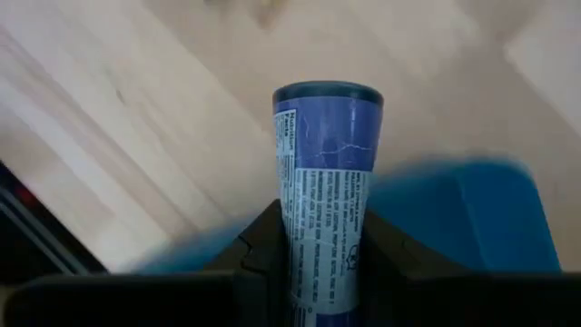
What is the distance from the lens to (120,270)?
0.836 ft

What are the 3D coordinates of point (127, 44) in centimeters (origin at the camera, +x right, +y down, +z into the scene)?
(-12.0, -8.7, 21.7)

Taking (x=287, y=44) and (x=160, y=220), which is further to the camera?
(x=160, y=220)

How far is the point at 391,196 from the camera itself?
0.671 feet

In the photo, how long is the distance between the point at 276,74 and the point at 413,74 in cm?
9.0

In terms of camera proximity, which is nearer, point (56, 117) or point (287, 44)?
point (287, 44)

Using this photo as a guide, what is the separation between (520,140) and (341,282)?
17.8 cm

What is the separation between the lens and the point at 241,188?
0.728 ft

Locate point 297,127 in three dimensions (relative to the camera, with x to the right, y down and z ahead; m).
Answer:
(0.002, -0.009, 0.077)

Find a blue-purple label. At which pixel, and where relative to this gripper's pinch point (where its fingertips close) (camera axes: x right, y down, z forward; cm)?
(327, 182), offset (-0.1, -1.3, -3.4)

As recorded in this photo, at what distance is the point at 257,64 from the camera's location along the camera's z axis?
0.204 metres

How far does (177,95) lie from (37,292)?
0.662 feet

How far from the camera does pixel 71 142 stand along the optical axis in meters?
0.240

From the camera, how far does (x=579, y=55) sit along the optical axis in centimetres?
17.2

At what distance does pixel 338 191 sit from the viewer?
75 mm

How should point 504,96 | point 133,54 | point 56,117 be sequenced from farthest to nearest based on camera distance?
point 56,117
point 133,54
point 504,96

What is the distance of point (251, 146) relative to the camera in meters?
0.215
